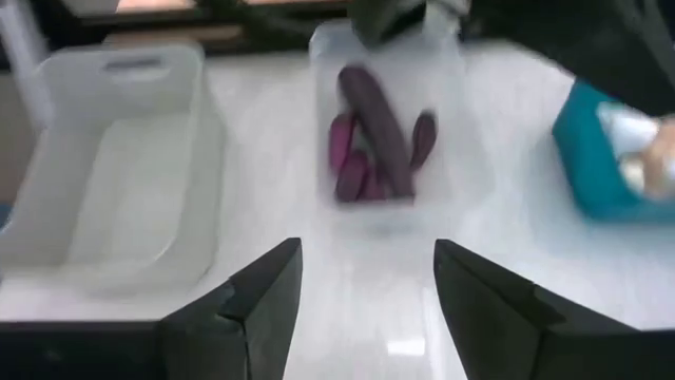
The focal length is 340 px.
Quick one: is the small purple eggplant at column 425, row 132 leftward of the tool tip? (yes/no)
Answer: no
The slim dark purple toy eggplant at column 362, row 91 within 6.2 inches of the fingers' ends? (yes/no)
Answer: no
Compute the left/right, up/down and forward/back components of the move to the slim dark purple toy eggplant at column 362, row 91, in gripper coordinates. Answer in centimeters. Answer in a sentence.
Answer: The TCP reaches the slim dark purple toy eggplant at column 362, row 91 after a tool-frame translation of 0.9 centimeters right, 3.3 centimeters up and 21.4 centimeters forward.
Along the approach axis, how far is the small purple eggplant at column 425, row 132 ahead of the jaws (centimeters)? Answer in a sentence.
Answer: In the gripper's forward direction, the gap from the tips to the small purple eggplant at column 425, row 132 measures 20.9 centimeters.
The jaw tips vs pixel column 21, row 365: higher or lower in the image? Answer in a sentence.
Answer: In the image, the jaw tips appear higher than pixel column 21, row 365.
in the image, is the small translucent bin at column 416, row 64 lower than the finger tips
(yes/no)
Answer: No.
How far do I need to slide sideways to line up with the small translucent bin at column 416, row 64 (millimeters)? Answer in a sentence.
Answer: The sideways correction needed to align the end effector with the small translucent bin at column 416, row 64 is 72 millimeters right.
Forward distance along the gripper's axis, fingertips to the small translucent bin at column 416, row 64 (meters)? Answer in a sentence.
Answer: The approach-axis offset between the TCP and the small translucent bin at column 416, row 64 is 0.294 meters.
